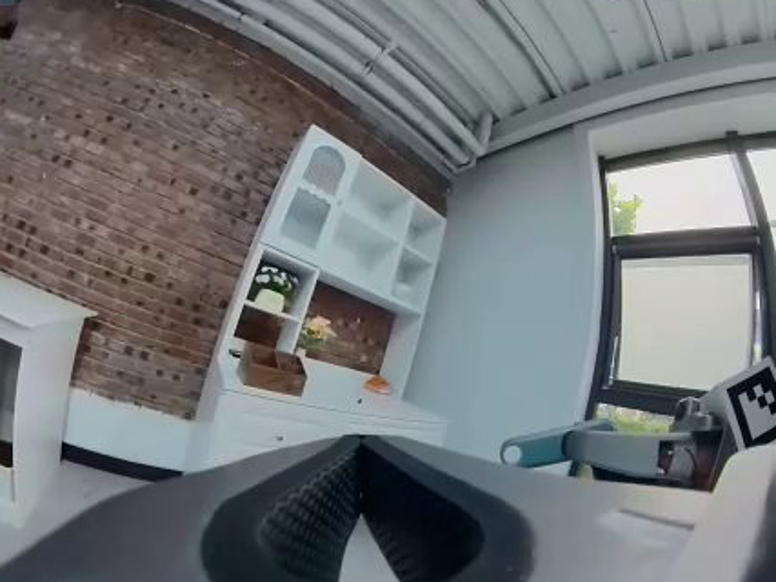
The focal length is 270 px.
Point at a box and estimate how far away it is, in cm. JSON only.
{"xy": [264, 368], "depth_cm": 78.5}
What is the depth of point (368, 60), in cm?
139.3
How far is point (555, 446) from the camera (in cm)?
19.1
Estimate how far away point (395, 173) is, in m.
1.913
